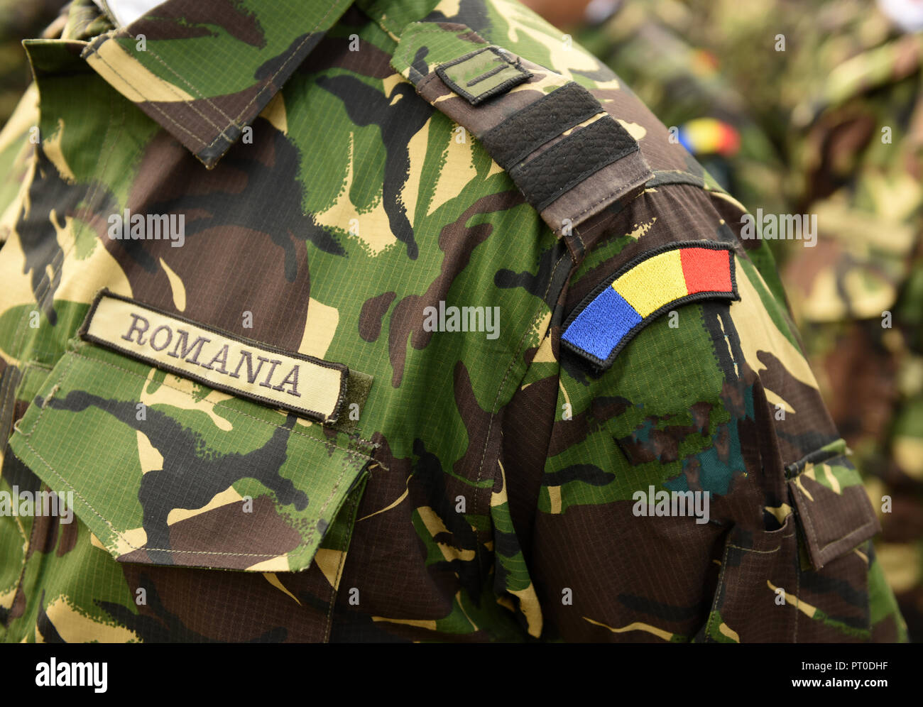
Input: Which one is physically bigger: the romania name tape @ (219, 357), or the black velcro loop @ (572, 160)? Answer in JSON.
Output: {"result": "romania name tape"}
Input: For a 6 centimetres opening, is the shoulder epaulette @ (526, 122) narrow enough? Answer in JSON.
Output: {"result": true}
Input: What would the pocket flap @ (184, 467) measure tip to tip? In cm, please. Round it. Answer in JSON.
Output: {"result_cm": 14}
Input: Give me the depth of the romania name tape @ (219, 357). In cm, please. Round it. Answer in JSON.
Output: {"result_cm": 49}
Input: Tell me how far into the scene the pocket flap @ (184, 467) sits, measured from the camera. In cm, please. Round it. Answer in JSON.
Output: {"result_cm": 48}
Input: Calculate the distance from the black velcro loop @ (572, 160) to the romania name tape @ (219, 357). In cm, please. Round it. Answer in JSON.
Output: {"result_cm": 18}
Input: In three-dimensional space, how far apart are the shoulder epaulette @ (526, 122) and the pocket flap @ (184, 467)? In cm, please. Round it. Answer in JSON.
Output: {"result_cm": 21}
